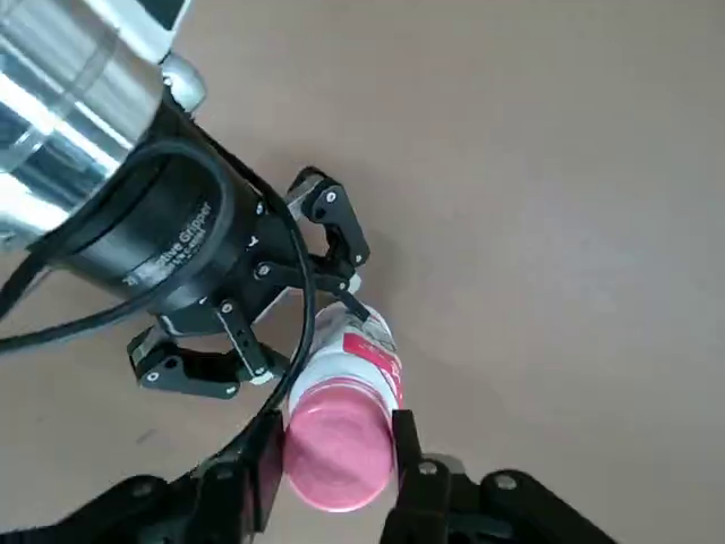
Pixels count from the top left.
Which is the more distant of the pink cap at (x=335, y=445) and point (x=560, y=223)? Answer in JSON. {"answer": "point (x=560, y=223)"}
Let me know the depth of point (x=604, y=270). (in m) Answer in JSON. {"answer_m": 0.35}
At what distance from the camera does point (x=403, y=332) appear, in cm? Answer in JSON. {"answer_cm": 35}
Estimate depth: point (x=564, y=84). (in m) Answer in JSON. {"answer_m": 0.34}
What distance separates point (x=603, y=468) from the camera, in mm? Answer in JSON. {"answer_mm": 361}
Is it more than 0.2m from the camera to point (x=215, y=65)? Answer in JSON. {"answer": true}
